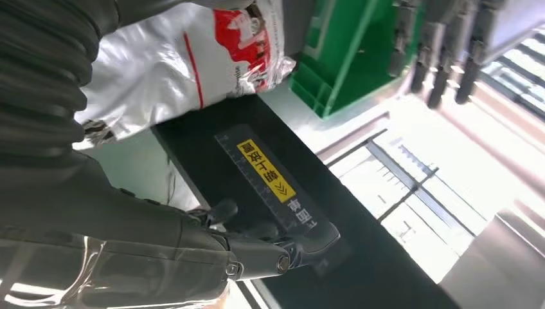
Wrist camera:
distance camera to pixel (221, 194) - 28.6 cm
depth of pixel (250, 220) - 27.2 cm
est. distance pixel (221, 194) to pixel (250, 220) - 4.2 cm
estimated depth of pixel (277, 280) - 24.1 cm
